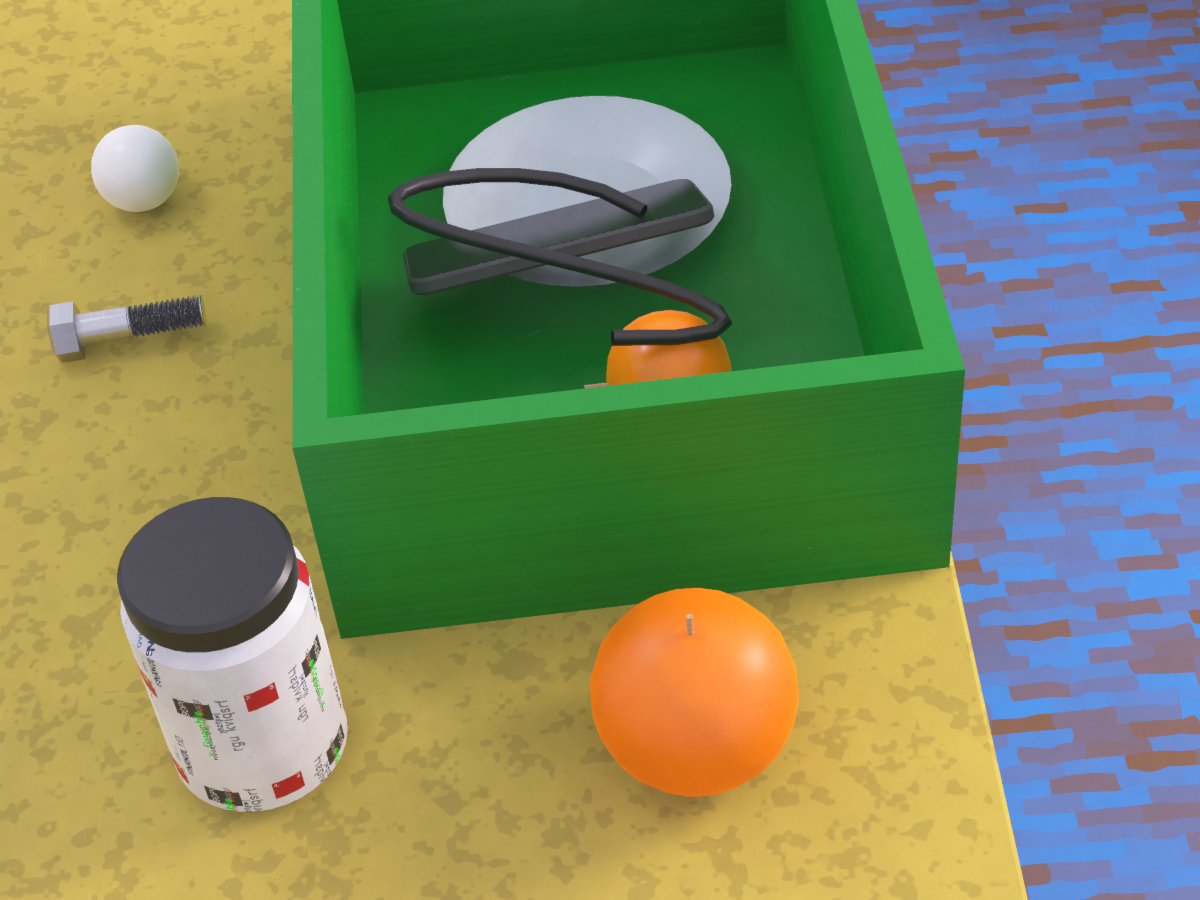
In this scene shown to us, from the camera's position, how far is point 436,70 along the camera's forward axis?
1.163 metres

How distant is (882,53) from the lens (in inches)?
92.56

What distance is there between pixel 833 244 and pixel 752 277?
0.045 meters

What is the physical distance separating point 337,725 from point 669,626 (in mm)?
144

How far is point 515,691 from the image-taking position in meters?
0.898

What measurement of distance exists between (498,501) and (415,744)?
106 mm

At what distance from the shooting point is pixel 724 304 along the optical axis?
1040mm

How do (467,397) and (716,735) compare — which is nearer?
(716,735)

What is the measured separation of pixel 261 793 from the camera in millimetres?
851

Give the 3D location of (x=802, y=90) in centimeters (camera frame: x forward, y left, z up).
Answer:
(112.4, -10.4, 18.5)

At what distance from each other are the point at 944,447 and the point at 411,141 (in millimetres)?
391

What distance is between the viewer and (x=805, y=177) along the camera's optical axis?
1097 millimetres

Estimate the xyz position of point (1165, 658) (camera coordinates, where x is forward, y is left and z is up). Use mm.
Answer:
(1789, -464, -171)

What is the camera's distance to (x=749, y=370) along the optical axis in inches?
33.29

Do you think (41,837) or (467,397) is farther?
(467,397)

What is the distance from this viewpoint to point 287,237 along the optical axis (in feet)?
3.602

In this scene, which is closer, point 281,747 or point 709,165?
point 281,747
